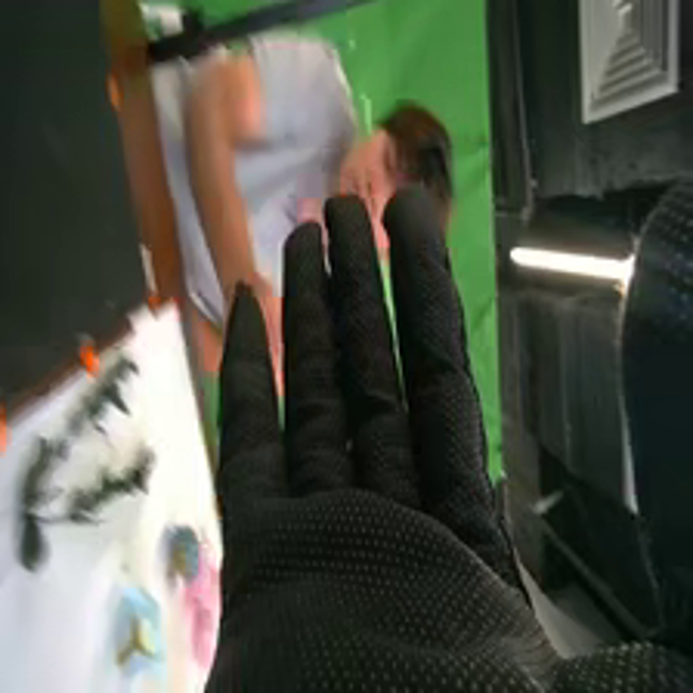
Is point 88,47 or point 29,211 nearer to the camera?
point 29,211

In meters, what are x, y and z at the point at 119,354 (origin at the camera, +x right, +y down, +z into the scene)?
(-0.172, 0.005, 0.259)

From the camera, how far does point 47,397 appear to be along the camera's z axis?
0.614ft

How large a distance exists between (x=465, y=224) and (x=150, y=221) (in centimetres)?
124.1

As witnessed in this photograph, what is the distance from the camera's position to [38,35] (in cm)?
22.4

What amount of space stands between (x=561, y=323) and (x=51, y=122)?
242.7cm

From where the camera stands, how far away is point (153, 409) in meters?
0.30

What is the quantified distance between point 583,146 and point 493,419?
1223 millimetres

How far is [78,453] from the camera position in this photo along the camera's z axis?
204 mm

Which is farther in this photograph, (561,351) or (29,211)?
(561,351)

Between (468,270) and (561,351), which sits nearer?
(468,270)

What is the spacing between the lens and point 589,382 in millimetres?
2030

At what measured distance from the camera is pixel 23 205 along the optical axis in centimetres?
19.0

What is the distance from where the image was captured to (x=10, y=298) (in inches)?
6.83

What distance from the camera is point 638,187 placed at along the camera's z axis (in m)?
1.80

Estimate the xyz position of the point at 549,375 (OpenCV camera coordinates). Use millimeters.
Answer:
(1311, 121, 2286)

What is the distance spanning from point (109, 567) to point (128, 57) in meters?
0.29
